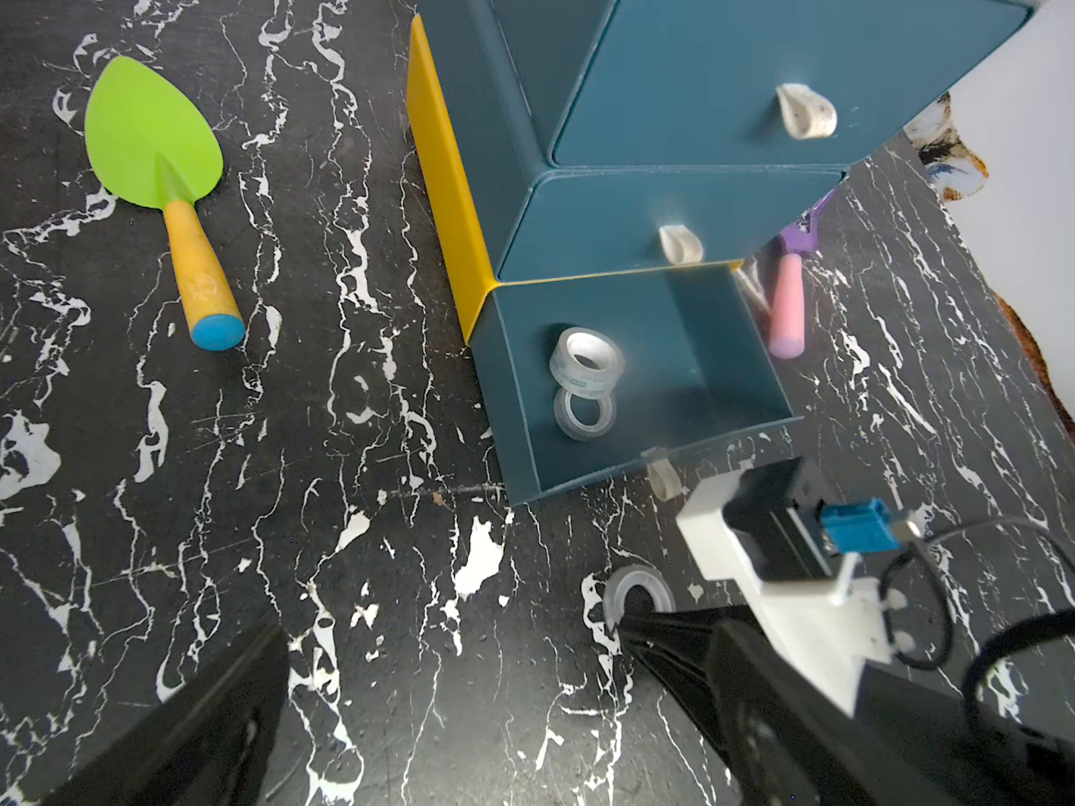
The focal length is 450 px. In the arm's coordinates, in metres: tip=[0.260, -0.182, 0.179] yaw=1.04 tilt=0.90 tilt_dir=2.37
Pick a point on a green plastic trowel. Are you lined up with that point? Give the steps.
Green plastic trowel: pixel (151, 141)
Where the gripper would land if lowered vertically: (411, 616)
Offset right in the image ≈ -0.186 m
Offset up in the image ≈ 0.262 m
Image right, in the arm's axes = (cos(yaw), sin(yaw)) = (cos(1.04), sin(1.04)) = (0.506, 0.862)
Image up, in the arm's axes = (-sin(yaw), cos(yaw)) = (-0.862, 0.506)
Move = offset right * image right + offset up * image up = -0.186 * (0.506, 0.862) + 0.262 * (-0.862, 0.506) = (-0.320, -0.028) m
New position = tip + move = (0.260, -0.182) + (-0.320, -0.028) = (-0.060, -0.210) m
Distance to move = sqrt((-0.320)^2 + (-0.028)^2) = 0.321 m
Lined up (within 0.02 m)? 0.321 >= 0.02, so no
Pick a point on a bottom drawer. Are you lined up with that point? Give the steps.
Bottom drawer: pixel (698, 390)
Where the gripper would land if lowered vertically: (411, 616)
Offset right in the image ≈ 0.206 m
Offset up in the image ≈ 0.145 m
Image right, in the arm's axes = (cos(yaw), sin(yaw)) = (cos(1.04), sin(1.04)) = (0.506, 0.862)
Image up, in the arm's axes = (-sin(yaw), cos(yaw)) = (-0.862, 0.506)
Move = offset right * image right + offset up * image up = 0.206 * (0.506, 0.862) + 0.145 * (-0.862, 0.506) = (-0.021, 0.251) m
New position = tip + move = (0.260, -0.182) + (-0.021, 0.251) = (0.239, 0.069) m
Distance to move = sqrt((-0.021)^2 + 0.251^2) = 0.252 m
Lined up (within 0.02 m)? 0.252 >= 0.02, so no
